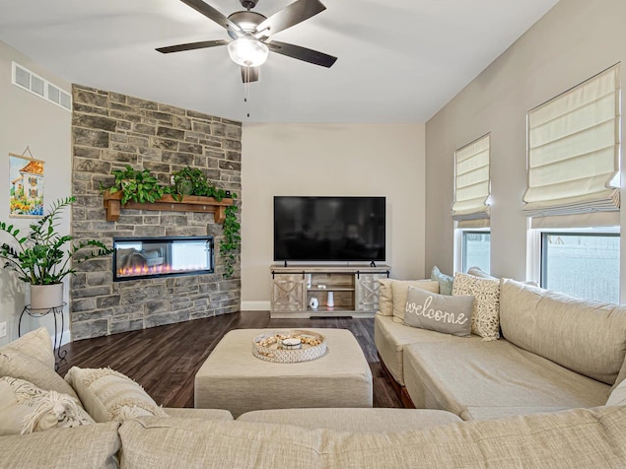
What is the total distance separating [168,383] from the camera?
2.63 m

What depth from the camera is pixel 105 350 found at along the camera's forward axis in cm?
338

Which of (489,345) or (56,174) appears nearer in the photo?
(489,345)

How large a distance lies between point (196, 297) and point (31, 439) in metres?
4.06

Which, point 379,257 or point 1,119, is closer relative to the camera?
point 1,119

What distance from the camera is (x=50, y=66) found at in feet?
10.8

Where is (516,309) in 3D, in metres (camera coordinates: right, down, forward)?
(1.28, 0.48, 2.16)

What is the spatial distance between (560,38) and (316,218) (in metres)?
3.14

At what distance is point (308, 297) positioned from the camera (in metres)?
4.88

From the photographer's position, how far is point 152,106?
13.7ft

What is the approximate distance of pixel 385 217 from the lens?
4.92m

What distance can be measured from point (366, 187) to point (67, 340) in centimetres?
407

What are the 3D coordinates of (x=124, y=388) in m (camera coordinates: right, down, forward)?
(-0.57, 0.47, 1.03)

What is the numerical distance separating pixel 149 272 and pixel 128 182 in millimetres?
1118

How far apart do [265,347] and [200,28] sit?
2428 mm

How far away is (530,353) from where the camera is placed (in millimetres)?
2021

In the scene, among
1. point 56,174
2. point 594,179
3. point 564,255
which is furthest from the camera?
point 56,174

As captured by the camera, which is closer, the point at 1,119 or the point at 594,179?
the point at 594,179

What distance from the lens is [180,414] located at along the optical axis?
1275 millimetres

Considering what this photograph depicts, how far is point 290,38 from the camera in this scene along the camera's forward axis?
2.78m

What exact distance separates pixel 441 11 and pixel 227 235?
11.5ft

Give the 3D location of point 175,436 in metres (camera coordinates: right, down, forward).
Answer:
(-0.26, 0.39, 0.66)

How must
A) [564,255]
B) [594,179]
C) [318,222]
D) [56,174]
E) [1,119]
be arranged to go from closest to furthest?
[594,179] < [564,255] < [1,119] < [56,174] < [318,222]
